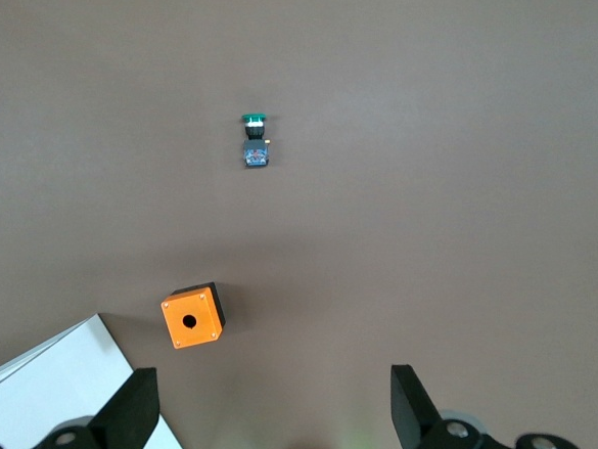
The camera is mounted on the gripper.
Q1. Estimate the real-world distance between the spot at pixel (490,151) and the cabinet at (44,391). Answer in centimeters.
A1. Somewhere around 71.1 centimeters.

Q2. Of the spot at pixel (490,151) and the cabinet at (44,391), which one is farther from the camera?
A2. The spot at pixel (490,151) is farther.

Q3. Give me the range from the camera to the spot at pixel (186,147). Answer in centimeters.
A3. The spot at pixel (186,147) sits about 63.1 centimeters away.

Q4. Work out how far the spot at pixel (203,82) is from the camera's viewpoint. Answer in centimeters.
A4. Maybe 61.5 centimeters.

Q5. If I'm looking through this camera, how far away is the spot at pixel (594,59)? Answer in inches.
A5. I'd estimate 23.3 inches.

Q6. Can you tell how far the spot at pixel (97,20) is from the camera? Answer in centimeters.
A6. About 60.6 centimeters from the camera.

